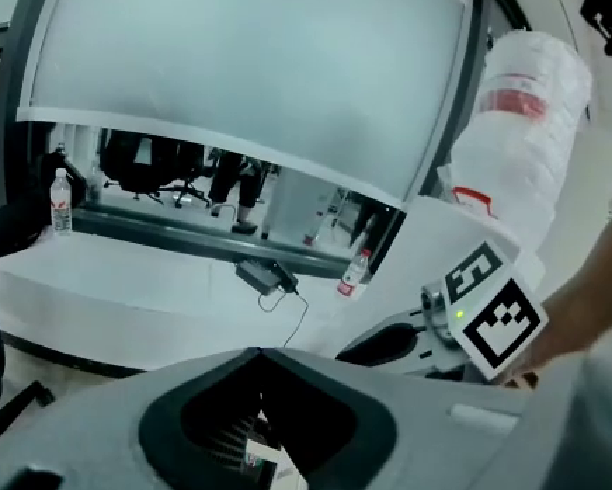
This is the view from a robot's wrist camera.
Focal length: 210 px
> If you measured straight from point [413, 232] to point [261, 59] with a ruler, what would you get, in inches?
approximately 26.9 in
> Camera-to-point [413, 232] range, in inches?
approximately 20.4 in
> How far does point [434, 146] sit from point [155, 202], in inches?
approximately 50.8 in
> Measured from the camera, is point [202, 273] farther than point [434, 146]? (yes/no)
no
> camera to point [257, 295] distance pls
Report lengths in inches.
approximately 25.6 in
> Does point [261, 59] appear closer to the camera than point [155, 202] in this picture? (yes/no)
yes
